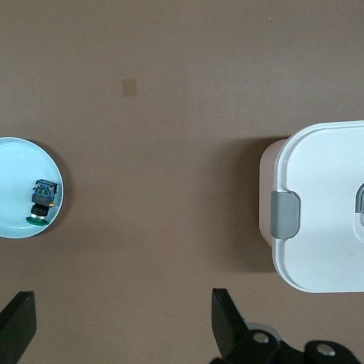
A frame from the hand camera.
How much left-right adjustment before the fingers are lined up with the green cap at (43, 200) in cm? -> It's 16.7cm left.
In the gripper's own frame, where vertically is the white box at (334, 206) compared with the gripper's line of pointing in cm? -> Offset is 1.0cm up.
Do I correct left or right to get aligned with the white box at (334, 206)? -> Confirmed: right.
